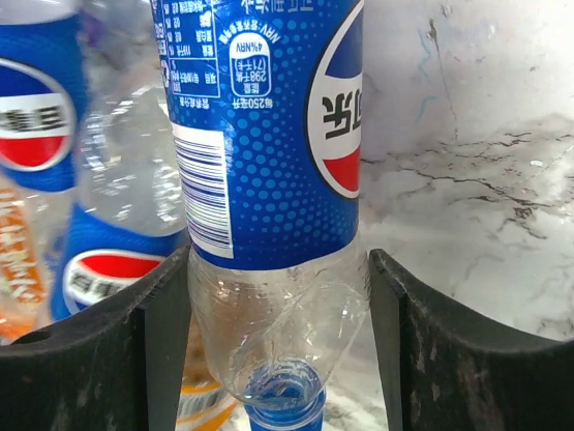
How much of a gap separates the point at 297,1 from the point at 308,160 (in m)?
0.036

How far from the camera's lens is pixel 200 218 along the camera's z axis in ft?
0.362

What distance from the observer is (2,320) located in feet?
0.980

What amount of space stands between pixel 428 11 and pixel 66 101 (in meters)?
0.150

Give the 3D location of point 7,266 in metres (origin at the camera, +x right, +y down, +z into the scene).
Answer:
(-0.179, 0.033, 0.265)

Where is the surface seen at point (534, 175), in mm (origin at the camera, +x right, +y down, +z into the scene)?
(86, -14, 136)

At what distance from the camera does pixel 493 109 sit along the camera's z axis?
0.449 feet

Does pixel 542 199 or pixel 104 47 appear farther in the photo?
pixel 104 47

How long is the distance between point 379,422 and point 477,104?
0.115 m

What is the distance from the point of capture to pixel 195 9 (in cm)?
8.5

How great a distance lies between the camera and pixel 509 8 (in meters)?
0.126

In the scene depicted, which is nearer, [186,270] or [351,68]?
[351,68]

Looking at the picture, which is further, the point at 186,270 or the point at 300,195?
the point at 186,270

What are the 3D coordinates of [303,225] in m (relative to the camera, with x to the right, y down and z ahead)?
(0.004, 0.003, 0.107)

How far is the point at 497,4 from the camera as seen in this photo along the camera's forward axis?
0.128m

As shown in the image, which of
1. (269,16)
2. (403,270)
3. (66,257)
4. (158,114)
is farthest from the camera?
(66,257)

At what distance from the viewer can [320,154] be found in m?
0.101

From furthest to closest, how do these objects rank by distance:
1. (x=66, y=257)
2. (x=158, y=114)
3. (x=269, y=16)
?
(x=66, y=257), (x=158, y=114), (x=269, y=16)

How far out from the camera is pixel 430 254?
0.163m

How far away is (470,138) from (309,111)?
0.255 feet

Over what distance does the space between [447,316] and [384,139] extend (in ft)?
0.309

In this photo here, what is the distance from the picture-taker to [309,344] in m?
0.124

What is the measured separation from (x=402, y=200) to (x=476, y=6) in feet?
0.241
